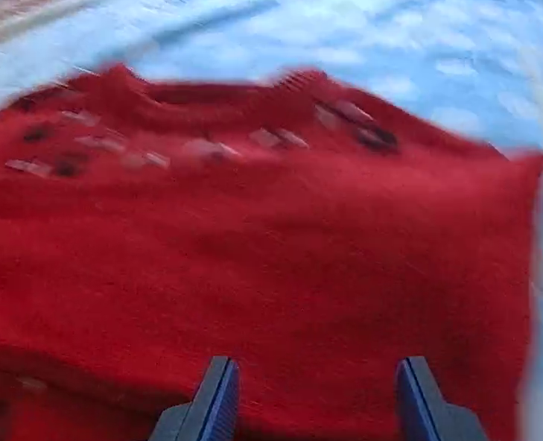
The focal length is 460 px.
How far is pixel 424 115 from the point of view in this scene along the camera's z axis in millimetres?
264

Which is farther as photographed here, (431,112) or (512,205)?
(431,112)

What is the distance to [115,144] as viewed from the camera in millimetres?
257

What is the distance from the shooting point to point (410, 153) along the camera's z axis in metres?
0.230

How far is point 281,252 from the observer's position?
17.1 cm

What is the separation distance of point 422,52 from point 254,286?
26.1 centimetres

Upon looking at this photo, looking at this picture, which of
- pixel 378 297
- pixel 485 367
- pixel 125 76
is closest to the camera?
pixel 485 367

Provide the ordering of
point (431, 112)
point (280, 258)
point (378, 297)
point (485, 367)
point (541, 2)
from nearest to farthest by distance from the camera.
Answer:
point (485, 367)
point (378, 297)
point (280, 258)
point (431, 112)
point (541, 2)

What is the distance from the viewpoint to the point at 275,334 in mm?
148

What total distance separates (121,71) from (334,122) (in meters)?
0.161

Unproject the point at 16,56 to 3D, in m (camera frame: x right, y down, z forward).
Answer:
(-0.286, -0.184, 0.426)

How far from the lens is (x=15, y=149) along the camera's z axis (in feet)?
0.856

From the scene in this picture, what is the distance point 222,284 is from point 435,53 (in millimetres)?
270

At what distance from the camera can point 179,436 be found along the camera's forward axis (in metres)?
0.080

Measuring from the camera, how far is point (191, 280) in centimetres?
16.8

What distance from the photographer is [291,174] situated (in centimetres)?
20.4

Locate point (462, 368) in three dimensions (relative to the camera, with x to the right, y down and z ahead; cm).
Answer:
(5.8, 4.5, 12.5)

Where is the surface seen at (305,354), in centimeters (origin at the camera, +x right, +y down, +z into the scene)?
(1.1, 4.3, 14.1)

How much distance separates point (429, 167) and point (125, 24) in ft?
1.203

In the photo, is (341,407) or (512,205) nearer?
(341,407)

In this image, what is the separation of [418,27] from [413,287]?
309mm

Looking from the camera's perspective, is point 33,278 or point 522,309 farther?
point 33,278

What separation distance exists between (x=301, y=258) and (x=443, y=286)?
0.052 meters
